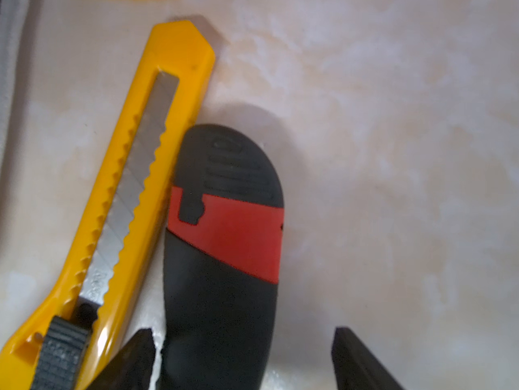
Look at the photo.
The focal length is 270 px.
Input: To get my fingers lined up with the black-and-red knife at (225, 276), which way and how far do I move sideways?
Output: Left by 0.6 cm.
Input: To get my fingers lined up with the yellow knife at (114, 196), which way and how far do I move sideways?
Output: Left by 4.6 cm.
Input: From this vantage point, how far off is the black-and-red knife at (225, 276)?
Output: 8.7 cm.
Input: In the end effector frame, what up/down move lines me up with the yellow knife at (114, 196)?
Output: Up by 4.4 cm.
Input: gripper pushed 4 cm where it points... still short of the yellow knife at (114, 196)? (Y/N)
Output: N.
